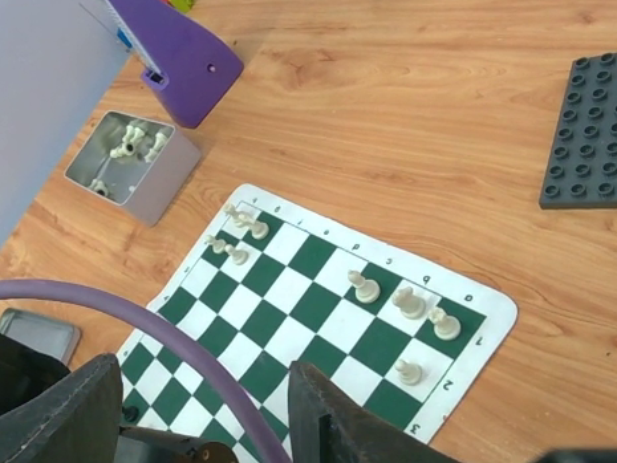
Report fingertip-to-board located at (271, 311) range.
A: 36.8 centimeters
B: 77.3 centimeters
C: 17.5 centimeters
D: 8.3 centimeters
A
